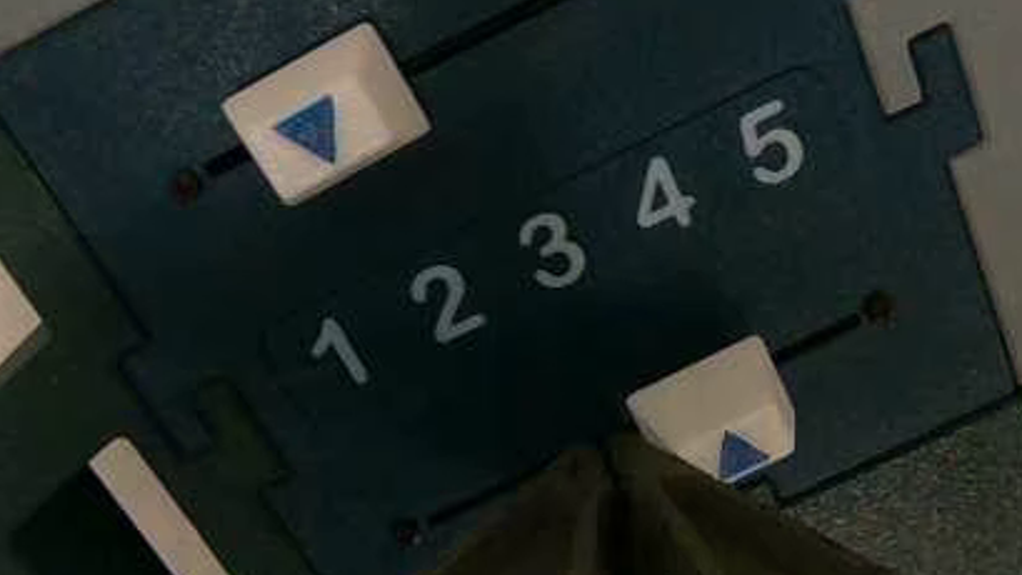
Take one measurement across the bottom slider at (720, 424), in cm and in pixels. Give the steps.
Actual size ~ 1.6 cm
Opposite edges: (691, 366), (747, 478)
Size in pixels = sqrt((747 - 691)**2 + (478 - 366)**2) = 125 px
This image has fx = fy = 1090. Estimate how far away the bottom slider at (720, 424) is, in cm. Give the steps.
Distance = focal length * actual size / size in pixels = 1090 * 1.6 / 125 = 14.0 cm
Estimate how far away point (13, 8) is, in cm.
12.0
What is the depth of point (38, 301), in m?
0.132
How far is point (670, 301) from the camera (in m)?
0.140
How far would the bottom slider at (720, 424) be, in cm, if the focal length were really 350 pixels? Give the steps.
Distance = focal length * actual size / size in pixels = 350 * 1.6 / 125 = 4.5 cm
